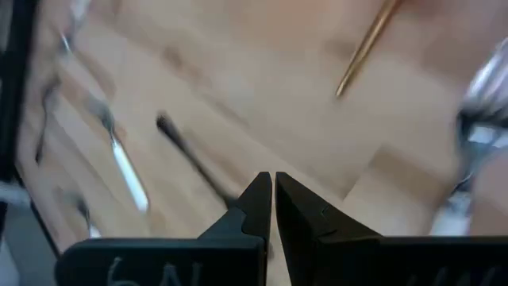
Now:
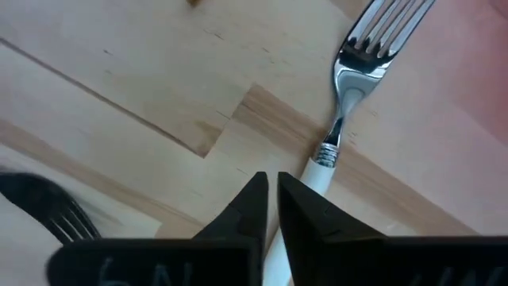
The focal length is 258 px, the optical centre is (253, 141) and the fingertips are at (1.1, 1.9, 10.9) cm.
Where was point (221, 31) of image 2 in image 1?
[358, 110]
